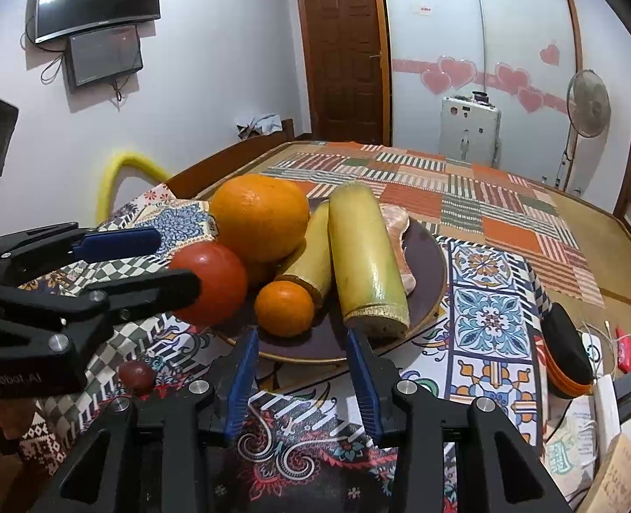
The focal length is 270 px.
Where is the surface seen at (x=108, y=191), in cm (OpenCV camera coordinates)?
(-98.2, -33.1, 99.5)

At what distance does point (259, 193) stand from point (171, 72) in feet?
5.32

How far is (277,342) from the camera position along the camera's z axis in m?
0.15

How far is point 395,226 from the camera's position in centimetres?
22.1

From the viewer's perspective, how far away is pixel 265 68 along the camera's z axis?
1894 millimetres

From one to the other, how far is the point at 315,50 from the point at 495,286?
9.367 feet

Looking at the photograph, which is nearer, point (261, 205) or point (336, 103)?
point (261, 205)

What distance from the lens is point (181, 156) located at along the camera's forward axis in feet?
4.61

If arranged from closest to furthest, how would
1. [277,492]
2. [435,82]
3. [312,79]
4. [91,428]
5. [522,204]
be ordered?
1. [91,428]
2. [277,492]
3. [522,204]
4. [435,82]
5. [312,79]

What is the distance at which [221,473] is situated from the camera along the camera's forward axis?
9.7cm

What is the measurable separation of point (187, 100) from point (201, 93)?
0.14 m

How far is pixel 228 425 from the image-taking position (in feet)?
0.20

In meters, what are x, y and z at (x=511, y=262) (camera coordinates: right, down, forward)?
(0.195, 0.003, 0.217)

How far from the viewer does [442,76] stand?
56.66 inches

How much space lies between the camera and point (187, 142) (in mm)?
1415

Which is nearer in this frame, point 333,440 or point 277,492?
point 277,492

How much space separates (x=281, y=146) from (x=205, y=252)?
126.2 cm

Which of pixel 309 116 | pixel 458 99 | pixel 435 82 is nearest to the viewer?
pixel 458 99

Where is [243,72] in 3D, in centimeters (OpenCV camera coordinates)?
(-52.5, -142.0, 168.1)

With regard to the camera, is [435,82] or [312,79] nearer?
[435,82]

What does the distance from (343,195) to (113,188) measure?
1.33 metres

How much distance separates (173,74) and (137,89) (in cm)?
27.6

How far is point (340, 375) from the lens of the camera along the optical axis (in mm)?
148
